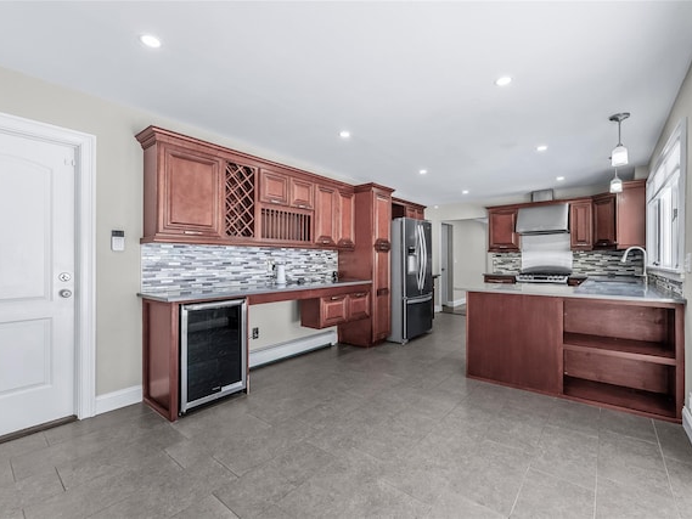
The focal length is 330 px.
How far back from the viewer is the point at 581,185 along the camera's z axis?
18.3 ft

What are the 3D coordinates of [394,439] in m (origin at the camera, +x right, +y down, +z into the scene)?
(0.33, 1.20, 2.20)

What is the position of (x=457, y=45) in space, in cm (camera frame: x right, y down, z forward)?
(67, -128, 196)

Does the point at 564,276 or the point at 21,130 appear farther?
the point at 564,276

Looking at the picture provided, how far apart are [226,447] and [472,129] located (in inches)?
133

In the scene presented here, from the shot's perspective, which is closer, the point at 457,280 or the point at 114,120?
the point at 114,120

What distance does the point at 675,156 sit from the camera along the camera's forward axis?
2897 millimetres

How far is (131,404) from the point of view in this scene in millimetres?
2825

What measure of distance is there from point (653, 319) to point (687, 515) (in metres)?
1.75

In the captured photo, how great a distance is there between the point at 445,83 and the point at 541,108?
1.01 m

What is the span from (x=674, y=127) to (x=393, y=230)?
10.1 feet

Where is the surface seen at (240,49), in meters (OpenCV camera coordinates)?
(-0.64, -1.28, 2.04)

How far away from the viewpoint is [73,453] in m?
2.11

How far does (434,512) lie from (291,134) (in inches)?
128

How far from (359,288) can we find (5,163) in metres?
3.41

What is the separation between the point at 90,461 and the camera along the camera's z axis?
203 centimetres

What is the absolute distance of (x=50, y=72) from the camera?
2.36 m

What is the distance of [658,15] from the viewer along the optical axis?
5.58 ft

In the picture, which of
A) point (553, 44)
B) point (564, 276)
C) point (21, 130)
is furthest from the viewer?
point (564, 276)

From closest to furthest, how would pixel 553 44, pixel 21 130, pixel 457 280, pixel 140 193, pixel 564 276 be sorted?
pixel 553 44
pixel 21 130
pixel 140 193
pixel 564 276
pixel 457 280

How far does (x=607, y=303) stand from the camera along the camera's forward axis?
2700 millimetres

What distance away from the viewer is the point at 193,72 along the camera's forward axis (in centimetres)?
231

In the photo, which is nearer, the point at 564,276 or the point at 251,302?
the point at 251,302
